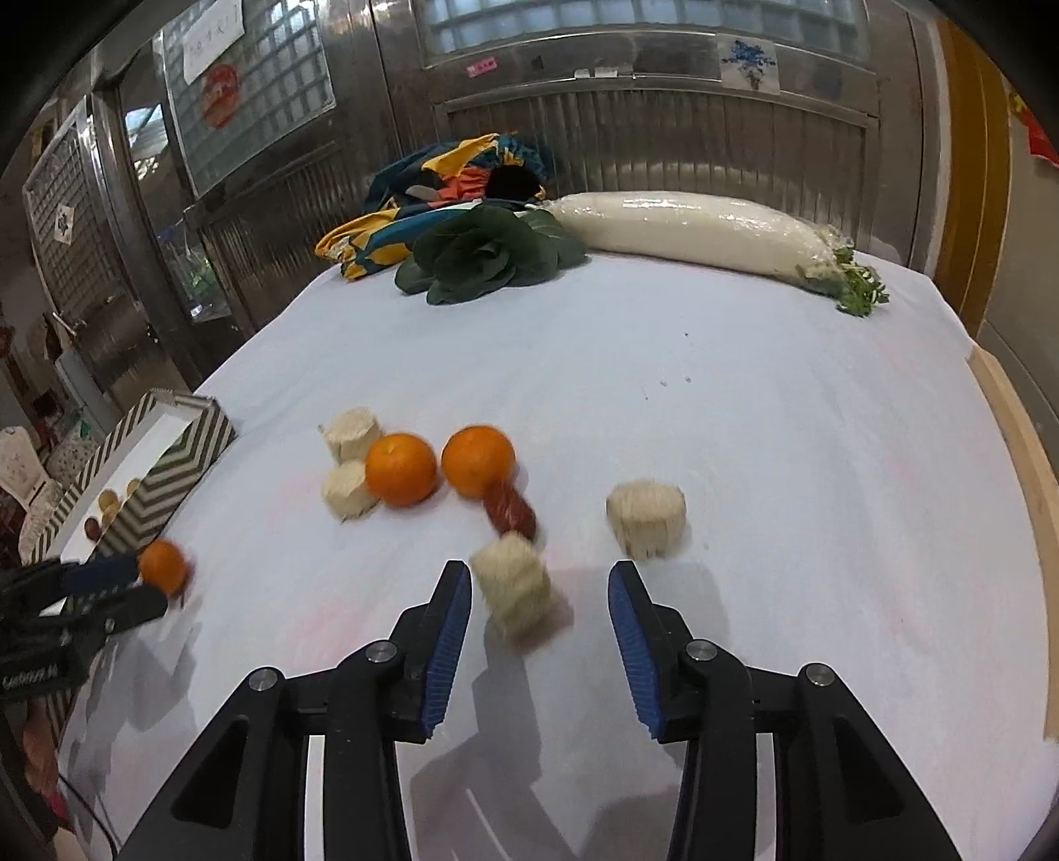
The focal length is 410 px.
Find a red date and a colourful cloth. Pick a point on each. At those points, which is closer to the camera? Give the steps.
Red date: pixel (508, 508), depth: about 15.2 cm
Colourful cloth: pixel (437, 192), depth: about 46.2 cm
Depths: 15.2 < 46.2
Closer: red date
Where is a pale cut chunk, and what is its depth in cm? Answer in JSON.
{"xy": [513, 583], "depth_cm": 12.0}
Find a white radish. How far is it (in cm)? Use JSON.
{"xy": [695, 232], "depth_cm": 29.6}
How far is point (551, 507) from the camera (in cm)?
17.0
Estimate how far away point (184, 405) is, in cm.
27.5
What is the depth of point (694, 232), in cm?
29.7
